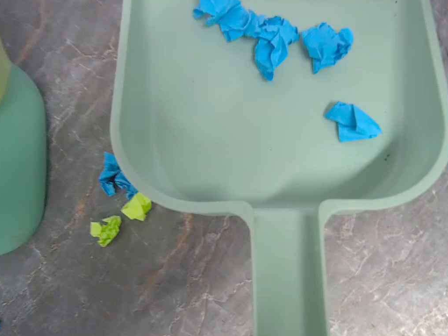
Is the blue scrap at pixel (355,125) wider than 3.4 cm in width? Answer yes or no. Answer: No.
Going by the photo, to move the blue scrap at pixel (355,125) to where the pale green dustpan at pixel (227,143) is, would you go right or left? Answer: Left.
